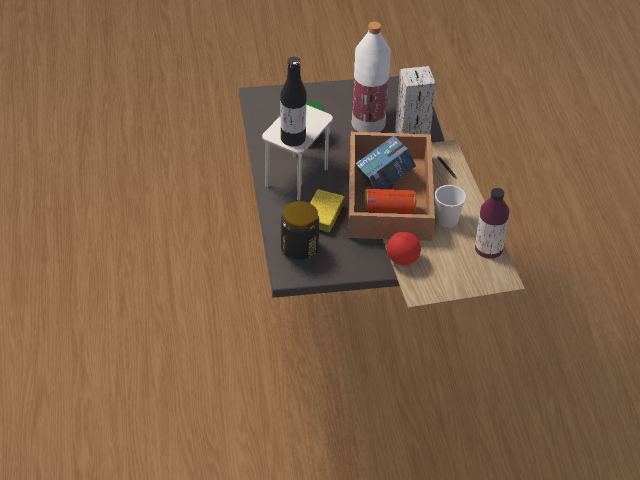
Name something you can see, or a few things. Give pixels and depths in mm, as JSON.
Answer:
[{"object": "sponge", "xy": [327, 209], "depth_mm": 3283}, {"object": "bottle", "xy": [492, 225], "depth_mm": 3147}]

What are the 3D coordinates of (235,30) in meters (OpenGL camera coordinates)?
(-0.332, 0.823, -5.380)

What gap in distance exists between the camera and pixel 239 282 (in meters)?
4.428

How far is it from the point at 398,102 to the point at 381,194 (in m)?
0.315

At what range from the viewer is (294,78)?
10.221ft

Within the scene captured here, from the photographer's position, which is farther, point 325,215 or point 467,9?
point 467,9

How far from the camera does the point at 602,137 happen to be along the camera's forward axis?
4.977 m

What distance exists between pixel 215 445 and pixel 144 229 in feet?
3.044

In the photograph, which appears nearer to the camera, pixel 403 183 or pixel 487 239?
pixel 487 239

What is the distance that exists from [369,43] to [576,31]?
2282 mm

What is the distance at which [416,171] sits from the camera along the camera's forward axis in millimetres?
3429

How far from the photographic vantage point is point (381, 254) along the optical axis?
10.590 ft

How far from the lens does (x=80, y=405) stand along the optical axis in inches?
159.90

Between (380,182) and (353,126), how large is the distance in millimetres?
269

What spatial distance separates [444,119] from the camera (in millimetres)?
5028

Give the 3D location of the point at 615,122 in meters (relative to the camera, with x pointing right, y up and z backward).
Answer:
(1.087, 0.432, -5.039)

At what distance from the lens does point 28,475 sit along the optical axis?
388.2 centimetres

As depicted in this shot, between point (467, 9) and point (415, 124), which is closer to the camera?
point (415, 124)
